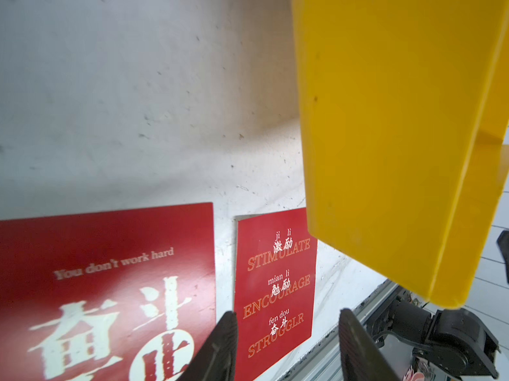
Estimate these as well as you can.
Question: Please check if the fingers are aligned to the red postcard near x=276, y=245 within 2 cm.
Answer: no

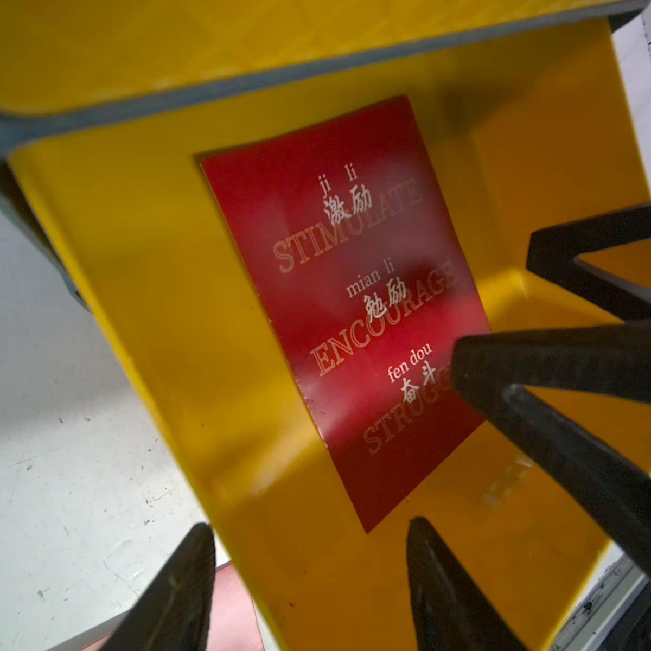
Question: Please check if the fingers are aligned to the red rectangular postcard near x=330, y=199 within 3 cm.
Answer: no

